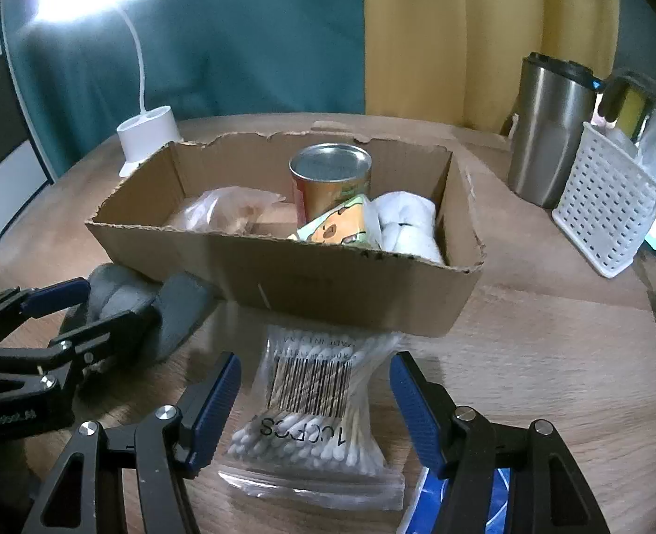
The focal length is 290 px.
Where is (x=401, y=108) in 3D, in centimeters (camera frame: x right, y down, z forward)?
(12.5, -26.4, 41.6)

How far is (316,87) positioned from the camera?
0.42m

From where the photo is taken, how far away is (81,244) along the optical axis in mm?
244

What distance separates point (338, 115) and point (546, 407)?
47.7 cm

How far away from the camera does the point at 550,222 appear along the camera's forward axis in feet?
0.78

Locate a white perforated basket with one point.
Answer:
[604,202]

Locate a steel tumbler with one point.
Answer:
(547, 129)

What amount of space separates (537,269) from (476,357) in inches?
4.38

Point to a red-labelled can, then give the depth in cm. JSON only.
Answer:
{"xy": [330, 180], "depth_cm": 16.6}

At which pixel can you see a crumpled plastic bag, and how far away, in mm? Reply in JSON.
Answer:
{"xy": [221, 209], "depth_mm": 188}

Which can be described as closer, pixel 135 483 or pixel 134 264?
pixel 135 483

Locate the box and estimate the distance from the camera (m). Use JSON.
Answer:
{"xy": [319, 291], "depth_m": 0.147}

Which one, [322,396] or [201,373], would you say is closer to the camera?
[322,396]

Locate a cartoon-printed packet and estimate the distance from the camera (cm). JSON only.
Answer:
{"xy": [335, 228], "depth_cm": 15.7}

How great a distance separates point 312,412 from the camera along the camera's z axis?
0.11m

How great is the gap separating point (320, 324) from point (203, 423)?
0.359 ft

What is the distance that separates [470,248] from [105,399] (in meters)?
0.24

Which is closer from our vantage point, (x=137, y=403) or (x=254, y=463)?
(x=254, y=463)

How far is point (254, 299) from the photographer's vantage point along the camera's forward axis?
17.2cm

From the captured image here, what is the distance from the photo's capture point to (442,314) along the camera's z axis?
0.14 meters

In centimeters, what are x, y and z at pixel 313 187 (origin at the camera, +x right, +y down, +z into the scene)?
(-0.9, -4.8, 17.1)

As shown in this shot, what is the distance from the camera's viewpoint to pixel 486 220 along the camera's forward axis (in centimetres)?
24.0

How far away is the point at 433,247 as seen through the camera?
6.53 inches
